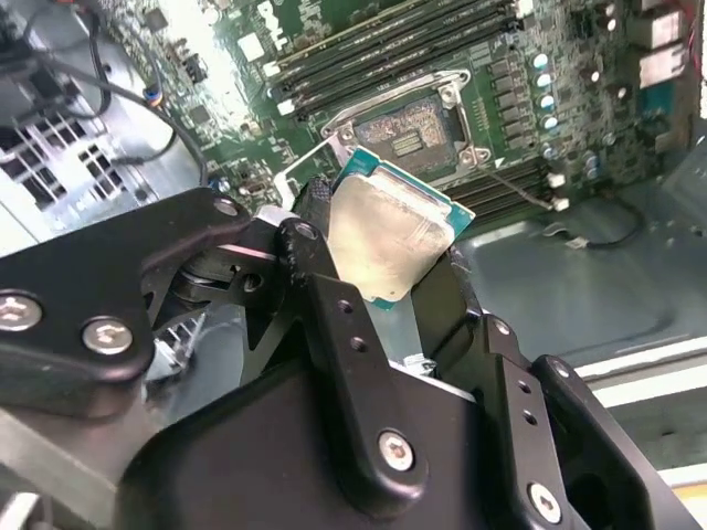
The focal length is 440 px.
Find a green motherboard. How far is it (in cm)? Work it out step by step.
Pixel: (554, 96)
Opposite edges: (170, 113), (688, 113)
Apparent size = 688 - 170 = 518 px
True size: about 32.6 cm
Distance from the camera = focal length * true size / apparent size = 440 * 32.6 / 518 = 27.7 cm
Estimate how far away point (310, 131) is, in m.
0.298
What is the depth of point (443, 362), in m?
0.124
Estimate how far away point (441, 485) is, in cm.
6.9
